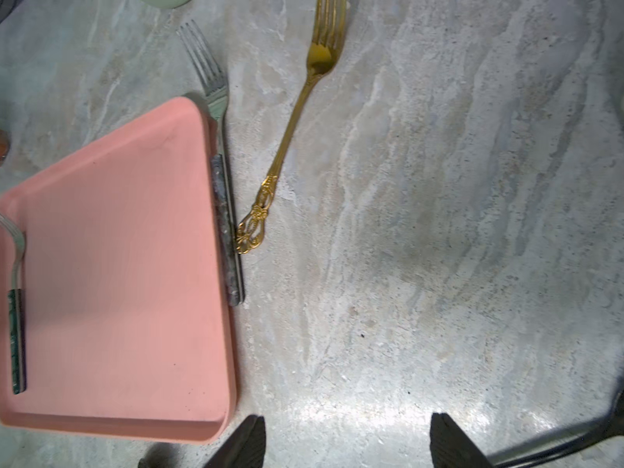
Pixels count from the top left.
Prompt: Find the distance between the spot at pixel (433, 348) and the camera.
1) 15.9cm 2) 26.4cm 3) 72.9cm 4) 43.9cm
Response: 1

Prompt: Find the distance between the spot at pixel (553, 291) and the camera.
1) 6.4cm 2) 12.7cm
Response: 2

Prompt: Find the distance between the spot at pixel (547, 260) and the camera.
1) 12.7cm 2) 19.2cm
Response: 1

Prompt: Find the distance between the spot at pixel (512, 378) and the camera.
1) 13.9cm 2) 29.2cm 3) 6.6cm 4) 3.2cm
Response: 1

